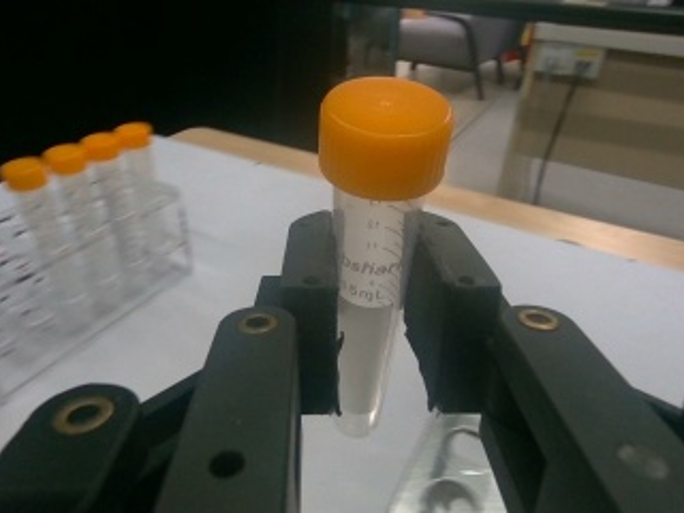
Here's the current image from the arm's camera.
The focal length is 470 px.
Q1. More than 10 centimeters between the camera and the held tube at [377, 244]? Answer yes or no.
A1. no

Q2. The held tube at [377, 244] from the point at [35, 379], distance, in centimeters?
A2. approximately 28.2 centimeters

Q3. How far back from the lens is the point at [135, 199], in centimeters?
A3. approximately 31.5 centimeters

